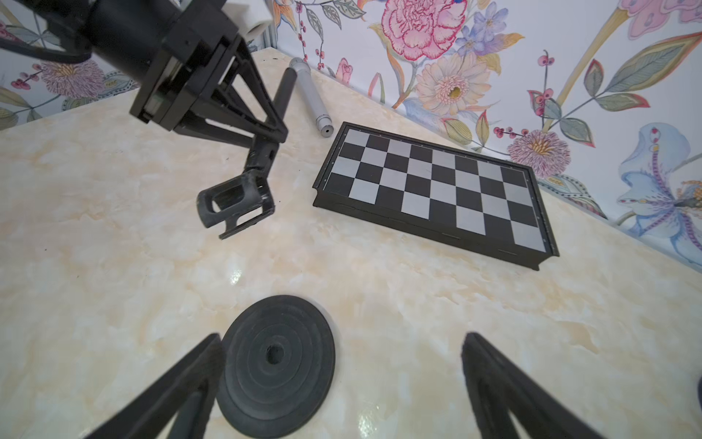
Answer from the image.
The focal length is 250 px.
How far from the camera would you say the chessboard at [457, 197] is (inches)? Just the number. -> 13.6
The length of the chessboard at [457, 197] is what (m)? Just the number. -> 0.318
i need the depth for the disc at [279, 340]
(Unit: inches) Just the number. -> 9.7
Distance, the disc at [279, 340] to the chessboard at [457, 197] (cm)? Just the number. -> 28.2
